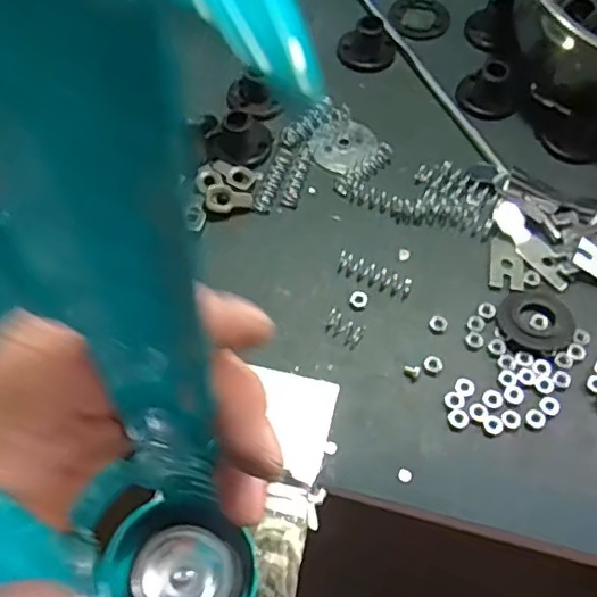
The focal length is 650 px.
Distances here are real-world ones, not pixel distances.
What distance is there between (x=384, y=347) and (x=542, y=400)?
0.09m

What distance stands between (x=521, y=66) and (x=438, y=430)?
0.28 metres

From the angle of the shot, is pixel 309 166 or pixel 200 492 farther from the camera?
pixel 309 166

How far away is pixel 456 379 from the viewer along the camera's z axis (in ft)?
1.22

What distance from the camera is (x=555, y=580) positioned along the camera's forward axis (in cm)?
83.6

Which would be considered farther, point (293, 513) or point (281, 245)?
point (281, 245)

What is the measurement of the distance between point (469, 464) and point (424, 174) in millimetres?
199

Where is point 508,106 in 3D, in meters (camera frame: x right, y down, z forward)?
(0.151, -0.138, 0.485)

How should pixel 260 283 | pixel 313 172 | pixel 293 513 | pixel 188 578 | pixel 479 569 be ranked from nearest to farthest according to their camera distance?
pixel 188 578, pixel 293 513, pixel 260 283, pixel 313 172, pixel 479 569

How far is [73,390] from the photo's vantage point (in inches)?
5.25

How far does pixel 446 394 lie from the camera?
369mm

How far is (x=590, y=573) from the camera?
2.764 ft

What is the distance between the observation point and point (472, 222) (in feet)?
1.41

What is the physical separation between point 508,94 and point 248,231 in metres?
0.22

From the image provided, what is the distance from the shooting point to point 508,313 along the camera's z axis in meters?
0.40

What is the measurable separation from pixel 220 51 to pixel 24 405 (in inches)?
16.84

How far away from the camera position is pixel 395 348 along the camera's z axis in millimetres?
385

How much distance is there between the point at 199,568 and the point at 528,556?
0.73 metres

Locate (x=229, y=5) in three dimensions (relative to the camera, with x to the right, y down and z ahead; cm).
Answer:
(-5.4, -22.8, 52.4)

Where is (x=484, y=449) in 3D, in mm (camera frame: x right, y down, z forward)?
(102, 82, 355)

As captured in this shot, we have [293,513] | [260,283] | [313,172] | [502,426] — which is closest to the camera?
[293,513]

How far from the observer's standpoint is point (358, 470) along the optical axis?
0.35 meters

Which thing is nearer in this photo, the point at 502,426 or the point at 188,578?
the point at 188,578
